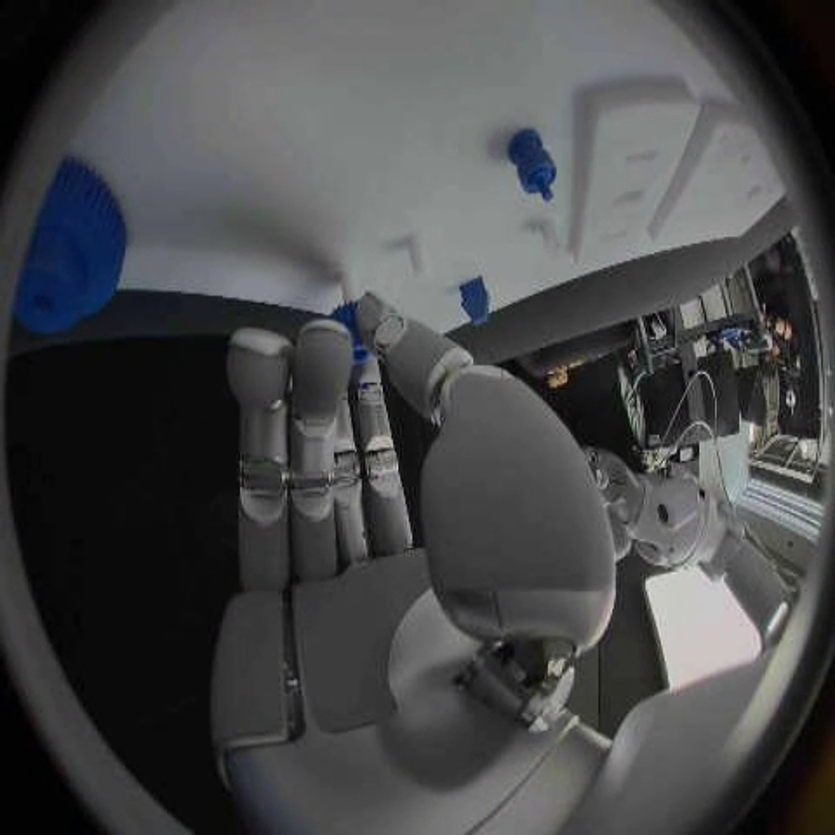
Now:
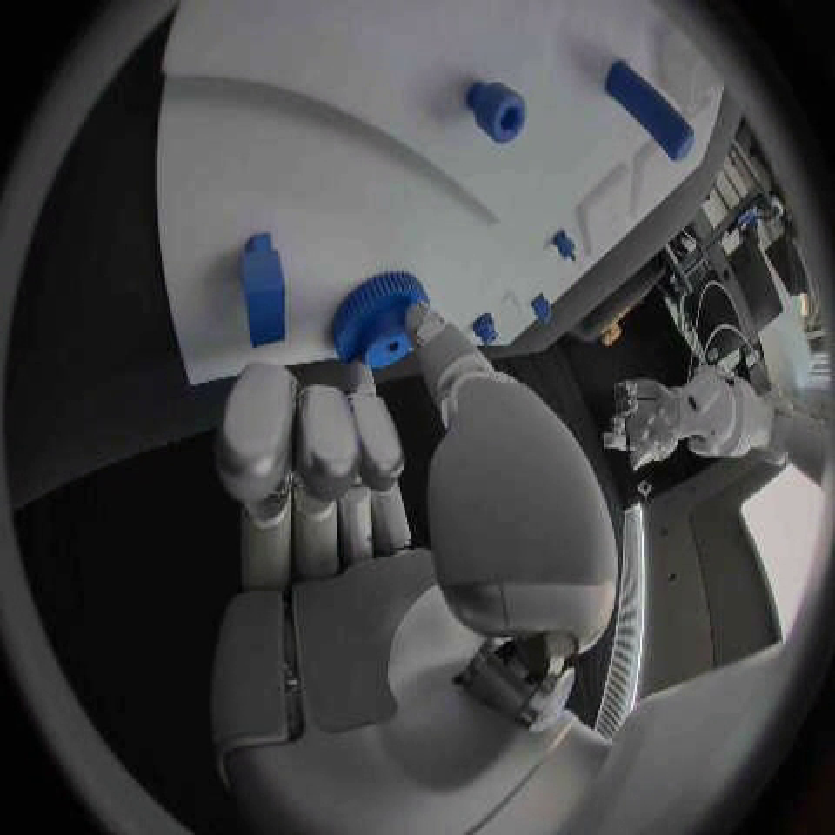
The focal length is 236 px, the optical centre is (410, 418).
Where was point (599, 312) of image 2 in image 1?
[555, 349]
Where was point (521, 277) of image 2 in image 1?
[432, 210]
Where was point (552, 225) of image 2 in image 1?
[515, 95]
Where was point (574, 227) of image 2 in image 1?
[567, 157]
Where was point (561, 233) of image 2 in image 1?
[534, 139]
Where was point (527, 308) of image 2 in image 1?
[456, 294]
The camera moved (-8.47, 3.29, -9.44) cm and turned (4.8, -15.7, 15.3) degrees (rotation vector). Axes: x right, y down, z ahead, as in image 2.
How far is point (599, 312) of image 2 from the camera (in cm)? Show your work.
In image 1: (555, 349)
Lens distortion: too large to triangulate
Depth ~ 102.3 cm
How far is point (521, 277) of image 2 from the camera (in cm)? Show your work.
In image 1: (432, 210)
Lens distortion: too large to triangulate
Depth ~ 18.5 cm
